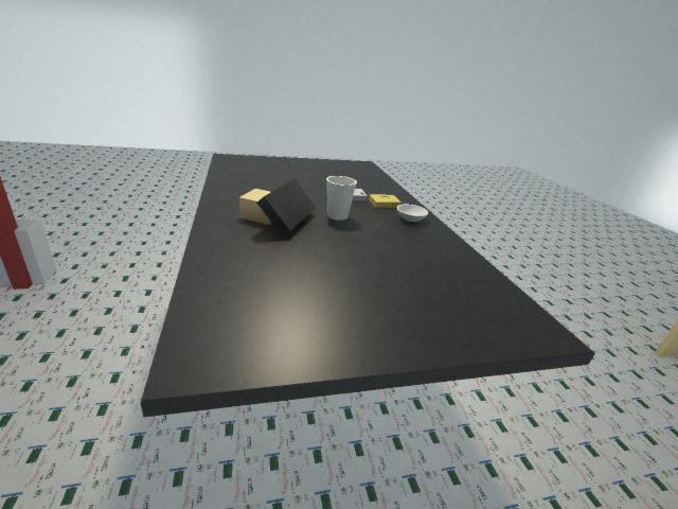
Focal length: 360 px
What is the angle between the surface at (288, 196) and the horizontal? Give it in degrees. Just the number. 46
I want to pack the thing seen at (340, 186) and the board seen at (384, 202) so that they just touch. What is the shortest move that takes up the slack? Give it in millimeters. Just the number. 123
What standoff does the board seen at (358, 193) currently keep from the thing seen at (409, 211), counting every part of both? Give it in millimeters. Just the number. 125
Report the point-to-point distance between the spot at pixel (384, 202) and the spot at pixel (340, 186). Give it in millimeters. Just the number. 222
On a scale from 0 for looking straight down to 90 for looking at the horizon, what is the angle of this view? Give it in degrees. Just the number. 62
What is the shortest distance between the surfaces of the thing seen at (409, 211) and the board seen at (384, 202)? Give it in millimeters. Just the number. 46
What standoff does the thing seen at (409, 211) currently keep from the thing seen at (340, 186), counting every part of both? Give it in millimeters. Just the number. 139
